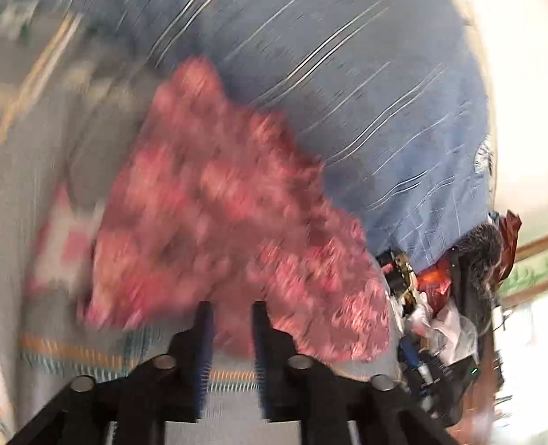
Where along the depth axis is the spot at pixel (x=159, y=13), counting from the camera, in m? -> 0.18 m
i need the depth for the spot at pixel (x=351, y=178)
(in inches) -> 16 in
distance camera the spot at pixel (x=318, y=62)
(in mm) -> 267 mm
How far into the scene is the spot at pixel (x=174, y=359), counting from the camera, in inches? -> 3 in
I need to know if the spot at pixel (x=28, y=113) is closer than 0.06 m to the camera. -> no
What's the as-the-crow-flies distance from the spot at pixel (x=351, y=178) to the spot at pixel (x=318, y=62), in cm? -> 20 cm
